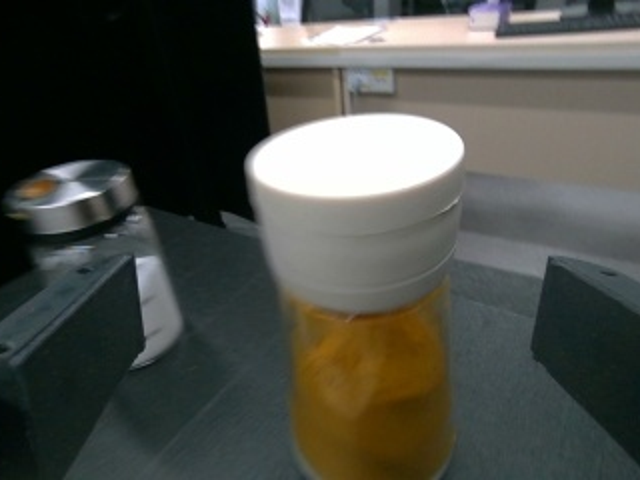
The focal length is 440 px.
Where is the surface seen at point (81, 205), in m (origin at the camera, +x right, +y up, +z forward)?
(-0.167, 0.025, 0.294)

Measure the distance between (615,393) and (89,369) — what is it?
0.305 ft

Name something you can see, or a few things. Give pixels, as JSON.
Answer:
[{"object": "jar", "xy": [365, 301]}]

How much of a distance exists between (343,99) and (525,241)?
895 mm

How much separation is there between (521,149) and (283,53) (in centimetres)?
88.4

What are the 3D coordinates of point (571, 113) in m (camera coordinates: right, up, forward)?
(0.727, 0.370, 1.295)

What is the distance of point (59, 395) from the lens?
2.58 inches

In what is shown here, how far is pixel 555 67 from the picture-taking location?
1.24m

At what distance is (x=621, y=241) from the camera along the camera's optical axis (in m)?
1.69

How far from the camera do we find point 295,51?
155.9cm

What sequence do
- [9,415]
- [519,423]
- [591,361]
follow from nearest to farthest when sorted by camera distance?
[9,415]
[591,361]
[519,423]

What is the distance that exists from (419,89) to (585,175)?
576mm

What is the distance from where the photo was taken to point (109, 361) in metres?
0.08

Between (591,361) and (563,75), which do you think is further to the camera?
(563,75)

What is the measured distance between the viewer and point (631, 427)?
0.253ft

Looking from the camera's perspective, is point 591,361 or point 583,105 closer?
point 591,361

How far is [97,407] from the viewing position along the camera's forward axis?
7.6 centimetres

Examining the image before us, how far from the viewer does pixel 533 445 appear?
0.32 meters
